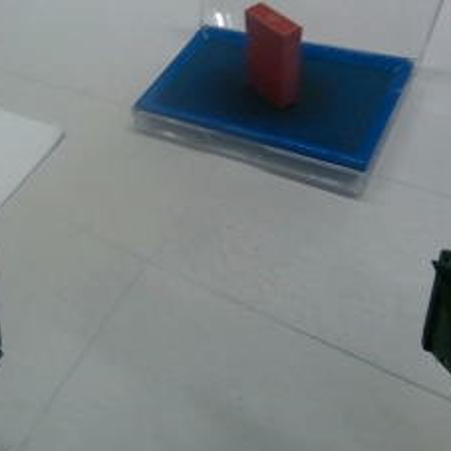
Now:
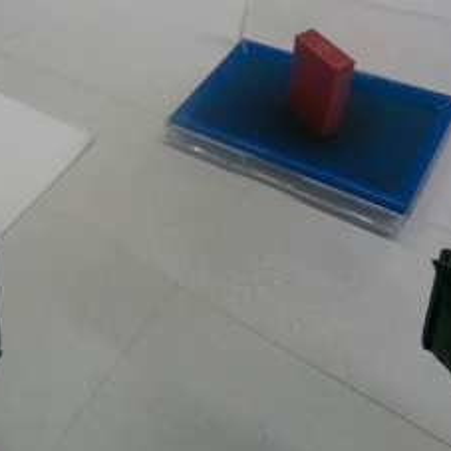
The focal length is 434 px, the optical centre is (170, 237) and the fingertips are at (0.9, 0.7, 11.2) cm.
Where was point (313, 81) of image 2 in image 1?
[266, 52]
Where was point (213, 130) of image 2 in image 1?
[178, 112]
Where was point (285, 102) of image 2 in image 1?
[245, 79]
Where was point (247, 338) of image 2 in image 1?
[219, 304]
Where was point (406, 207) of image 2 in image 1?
[366, 165]
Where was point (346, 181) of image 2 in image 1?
[309, 147]
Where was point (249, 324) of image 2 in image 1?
[220, 291]
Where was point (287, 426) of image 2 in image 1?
[261, 383]
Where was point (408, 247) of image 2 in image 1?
[372, 204]
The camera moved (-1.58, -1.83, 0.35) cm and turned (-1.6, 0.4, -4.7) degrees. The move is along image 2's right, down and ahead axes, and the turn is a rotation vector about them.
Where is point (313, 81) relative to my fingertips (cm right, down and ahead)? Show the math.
Same point in image 1: (266, 52)
Lens distortion: small
Corrected for the turn = (266, 52) rotated by (1.6, -0.4, 4.7) degrees = (279, 46)
Parallax in y = 46 - 81 = -35 px
Pixels from centre = 46 - 237 = -191 px
Depth = (focal length * move down - pixels from centre * move ahead) / parallax = (434 * (-1.83) - (-191) * 0.35) / (-35) = (-794.22 - (-66.85)) / (-35) = -727.37 / (-35) = 20.8 cm
Right of the camera = (x - centre x) * depth / focal length = (313 - 170) * 20.8 / 434 = 6.9 cm
Down from the camera = (y - centre y) * depth / focal length = (81 - 237) * 20.8 / 434 = -7.5 cm
Offset = (right, down, depth) - fingertips = (6.9, -7.5, 20.8) - (0.9, 0.7, 11.2) = (6.0, -8.2, 9.6) cm
Between the fingers? no
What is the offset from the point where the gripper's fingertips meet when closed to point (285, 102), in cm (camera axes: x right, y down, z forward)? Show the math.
Same point in image 1: (245, 79)
Lens distortion: small
Corrected for the turn = (245, 79) rotated by (1.6, -0.4, 4.7) degrees = (256, 72)
Parallax in y = 72 - 102 = -30 px
Pixels from centre = 72 - 237 = -165 px
Depth = (focal length * move down - pixels from centre * move ahead) / parallax = (434 * (-1.83) - (-165) * 0.35) / (-30) = (-794.22 - (-57.75)) / (-30) = -736.47 / (-30) = 24.5 cm
Right of the camera = (x - centre x) * depth / focal length = (285 - 170) * 24.5 / 434 = 6.5 cm
Down from the camera = (y - centre y) * depth / focal length = (102 - 237) * 24.5 / 434 = -7.6 cm
Offset = (right, down, depth) - fingertips = (6.5, -7.6, 24.5) - (0.9, 0.7, 11.2) = (5.6, -8.3, 13.3) cm
Between the fingers? no
